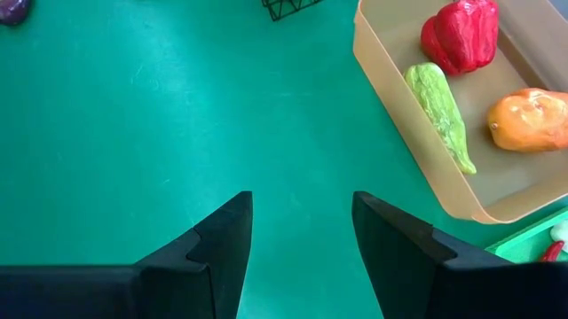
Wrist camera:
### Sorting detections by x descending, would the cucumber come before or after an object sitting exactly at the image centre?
before

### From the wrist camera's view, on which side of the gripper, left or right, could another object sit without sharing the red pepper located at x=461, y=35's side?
left

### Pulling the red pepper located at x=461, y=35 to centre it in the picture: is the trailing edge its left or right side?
right

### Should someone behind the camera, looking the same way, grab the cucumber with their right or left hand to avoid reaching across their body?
right

